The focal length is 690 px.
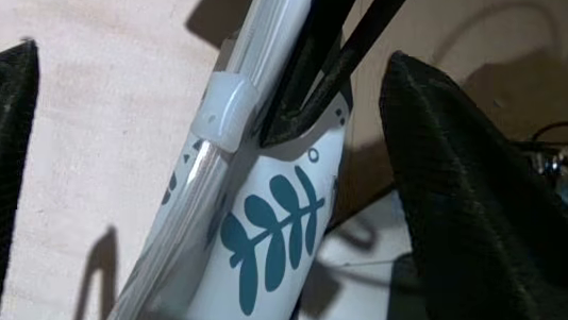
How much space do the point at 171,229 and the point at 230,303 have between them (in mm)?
37

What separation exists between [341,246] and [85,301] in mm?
563

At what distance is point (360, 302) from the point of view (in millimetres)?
756

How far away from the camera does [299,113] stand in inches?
6.22

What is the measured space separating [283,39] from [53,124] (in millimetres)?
151

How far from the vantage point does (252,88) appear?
122mm

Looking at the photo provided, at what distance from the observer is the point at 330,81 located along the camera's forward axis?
157 millimetres

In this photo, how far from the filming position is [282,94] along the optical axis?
15.4 centimetres

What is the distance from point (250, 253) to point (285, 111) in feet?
0.109

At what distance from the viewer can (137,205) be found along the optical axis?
0.811 ft

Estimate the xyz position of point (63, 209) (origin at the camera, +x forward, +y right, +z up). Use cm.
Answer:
(24.3, -7.9, -1.8)

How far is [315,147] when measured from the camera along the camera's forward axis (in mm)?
178

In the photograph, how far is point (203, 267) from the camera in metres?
0.145

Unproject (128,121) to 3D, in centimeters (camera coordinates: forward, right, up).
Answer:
(25.7, -5.9, 1.4)

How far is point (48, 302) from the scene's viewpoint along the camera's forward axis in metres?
0.232

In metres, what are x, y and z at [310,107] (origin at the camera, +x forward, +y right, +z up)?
(0.157, 0.005, 0.012)
